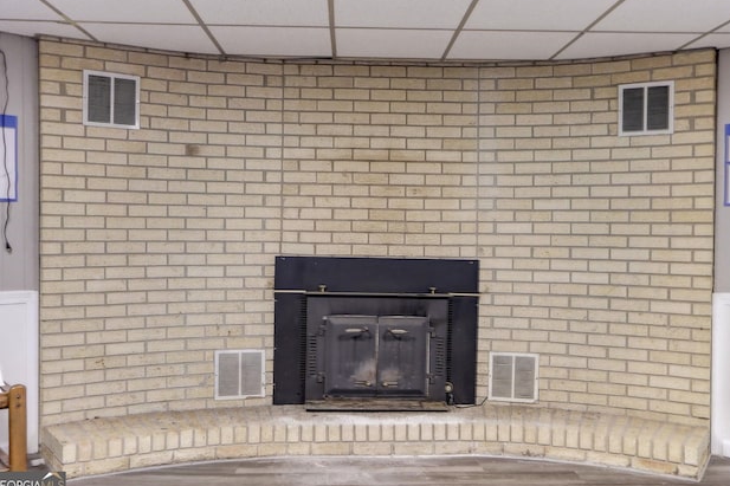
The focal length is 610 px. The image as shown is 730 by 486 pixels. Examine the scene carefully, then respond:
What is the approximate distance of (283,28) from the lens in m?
3.23

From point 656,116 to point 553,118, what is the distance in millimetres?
589

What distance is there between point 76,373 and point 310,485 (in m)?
1.52

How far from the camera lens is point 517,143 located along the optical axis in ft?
12.6

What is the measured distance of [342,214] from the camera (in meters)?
3.85

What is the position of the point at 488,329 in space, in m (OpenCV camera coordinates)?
(0.79, 0.55, 3.87)

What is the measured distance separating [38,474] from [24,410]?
1.22 feet

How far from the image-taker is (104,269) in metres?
3.57

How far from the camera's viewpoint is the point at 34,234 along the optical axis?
3.44 m

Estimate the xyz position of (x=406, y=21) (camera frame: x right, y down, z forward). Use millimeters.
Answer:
(211, -1126, 3089)

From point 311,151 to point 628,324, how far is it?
2.22 meters

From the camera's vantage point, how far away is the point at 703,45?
11.3ft

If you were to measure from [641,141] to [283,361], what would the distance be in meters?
2.57

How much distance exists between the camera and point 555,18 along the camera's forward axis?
3.02 m

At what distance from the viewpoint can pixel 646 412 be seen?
3.63m

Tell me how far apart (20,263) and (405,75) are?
2.52 meters

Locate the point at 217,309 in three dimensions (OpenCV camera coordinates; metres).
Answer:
(-0.92, 0.41, 3.79)

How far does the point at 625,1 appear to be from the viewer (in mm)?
2799
